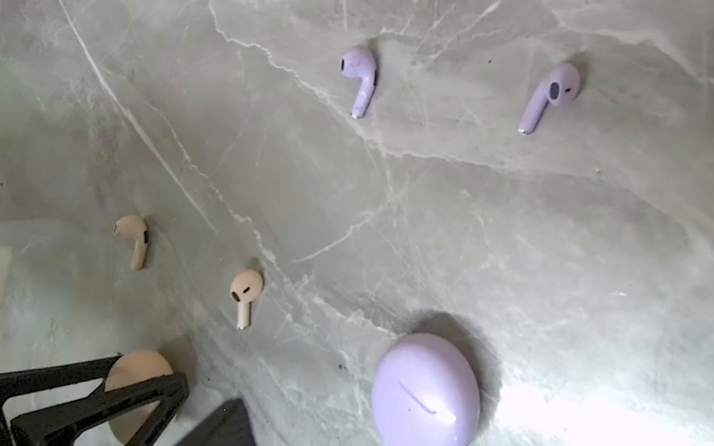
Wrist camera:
Relative to the camera, the lavender earbuds @ (364,70) sits at a depth of two hundred thirty-four millimetres.
Depth-wise, of the lavender case @ (424,397) and pixel (49,355), the nearer is the lavender case @ (424,397).
The distance separating the lavender case @ (424,397) and pixel (379,125) is roughly one hundred sixteen millimetres.
The z-distance from the camera to pixel (405,418) is two hundred fourteen millimetres.
Behind pixel (379,125), at a greater camera distance, sits pixel (126,267), by one hundred thirty-nine millimetres.
Straight-line distance, pixel (126,267) to the lavender earbuds @ (364,70): two hundred twenty-eight millimetres.
